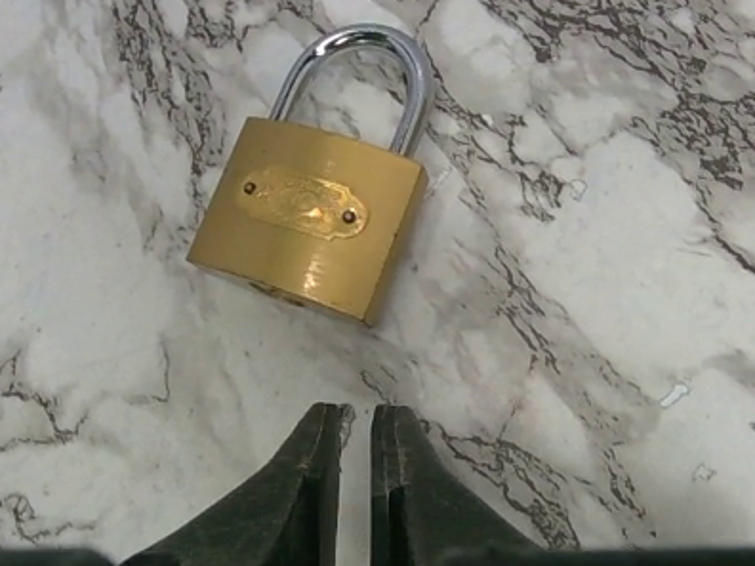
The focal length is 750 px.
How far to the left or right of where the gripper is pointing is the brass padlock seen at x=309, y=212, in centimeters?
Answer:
Left 1.1 centimeters.
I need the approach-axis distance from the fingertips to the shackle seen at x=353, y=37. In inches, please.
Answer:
3.9 inches.
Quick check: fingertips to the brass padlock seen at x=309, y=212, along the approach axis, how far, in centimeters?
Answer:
4.8 centimeters.
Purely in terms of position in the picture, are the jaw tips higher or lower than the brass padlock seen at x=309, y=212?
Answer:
Lower.
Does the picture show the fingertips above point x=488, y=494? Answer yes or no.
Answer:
Yes.
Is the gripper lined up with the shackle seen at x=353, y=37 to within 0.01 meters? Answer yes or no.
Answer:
No.
